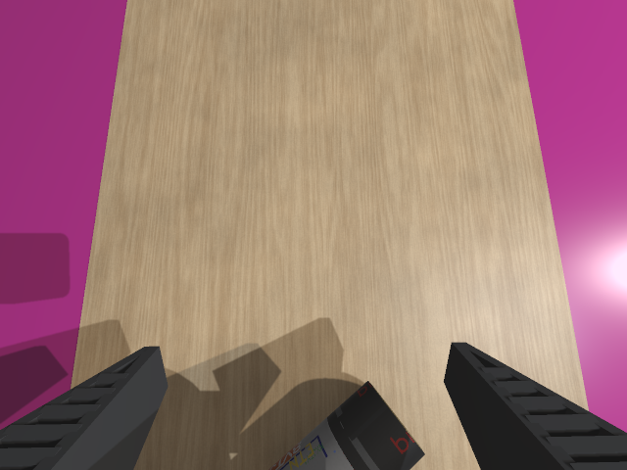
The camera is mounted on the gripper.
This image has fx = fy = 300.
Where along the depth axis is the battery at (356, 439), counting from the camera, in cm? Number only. 11.3
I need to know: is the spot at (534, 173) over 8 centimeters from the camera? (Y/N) Y
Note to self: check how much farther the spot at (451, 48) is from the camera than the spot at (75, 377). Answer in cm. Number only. 4.2
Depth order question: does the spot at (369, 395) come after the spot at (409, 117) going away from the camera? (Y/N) N
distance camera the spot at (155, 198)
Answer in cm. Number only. 16.3
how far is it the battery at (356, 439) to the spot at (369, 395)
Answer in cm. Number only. 1.6
